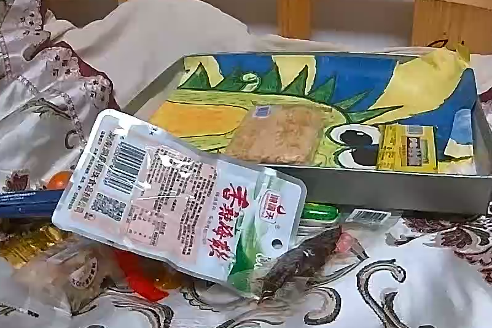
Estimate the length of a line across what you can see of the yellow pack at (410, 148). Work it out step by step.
Physical span ≈ 5.0 cm
Endpoints: (379, 146), (436, 150)
Span in pixels = sqrt((436 - 379)^2 + (150 - 146)^2) = 57 px
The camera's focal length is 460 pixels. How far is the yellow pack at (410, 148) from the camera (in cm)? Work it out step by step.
Distance = focal length * physical span / span in pixels = 460 * 5.0 / 57 = 40.4 cm
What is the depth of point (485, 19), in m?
0.535
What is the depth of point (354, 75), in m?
0.516
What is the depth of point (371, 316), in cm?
23.3
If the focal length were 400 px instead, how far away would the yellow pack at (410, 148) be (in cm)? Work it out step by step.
Distance = focal length * physical span / span in pixels = 400 * 5.0 / 57 = 35.1 cm
